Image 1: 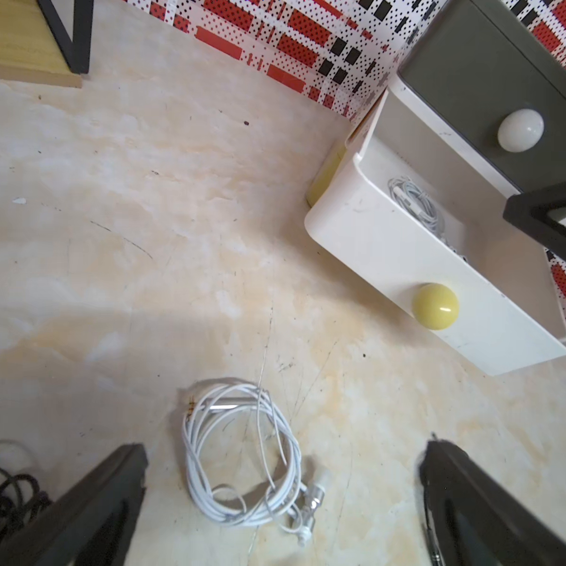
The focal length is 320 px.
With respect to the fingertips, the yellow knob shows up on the right side of the frame.
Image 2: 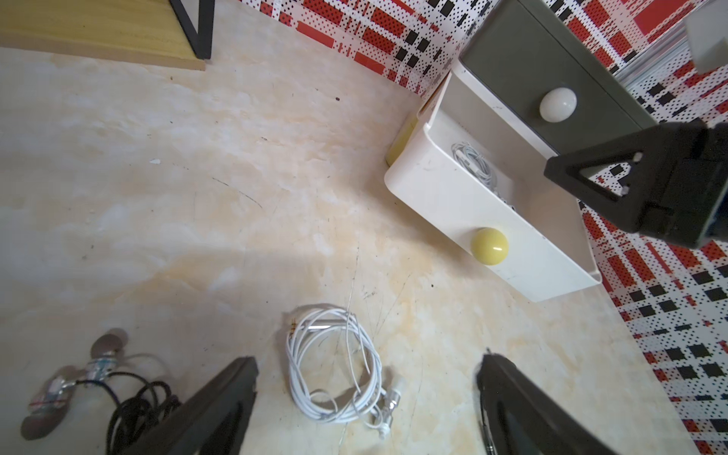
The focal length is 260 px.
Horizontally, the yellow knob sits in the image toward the right.
